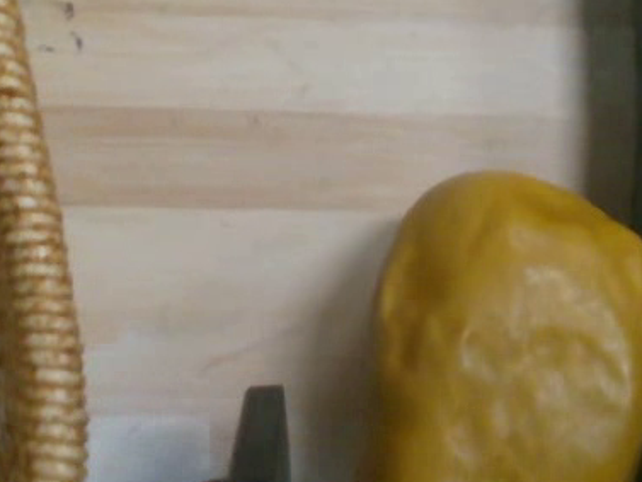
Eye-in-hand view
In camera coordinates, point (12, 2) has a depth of 0.17 meters.
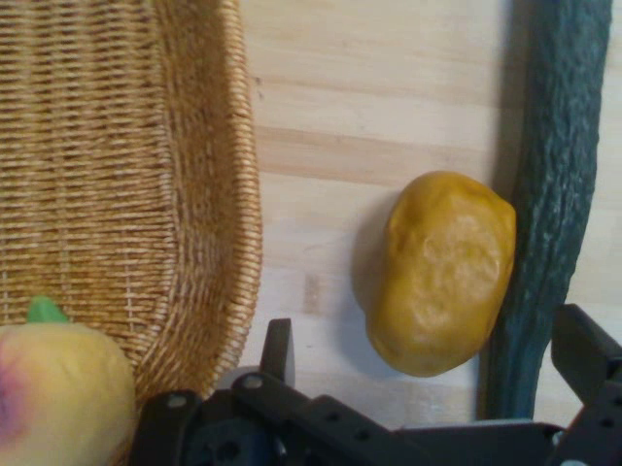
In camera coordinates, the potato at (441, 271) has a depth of 0.25 meters.
